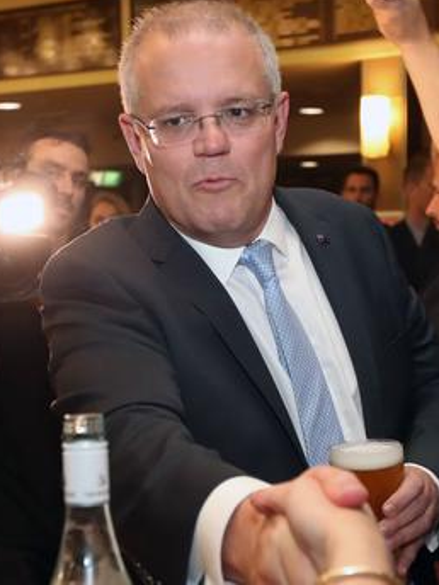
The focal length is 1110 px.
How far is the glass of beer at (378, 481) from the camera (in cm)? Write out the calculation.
Endpoints: (377, 439), (377, 519)
True size ≈ 8.2 cm
Apparent size = 519 − 439 = 80 px
Distance from the camera = focal length × true size / apparent size = 1110 × 8.2 / 80 = 113.8 cm
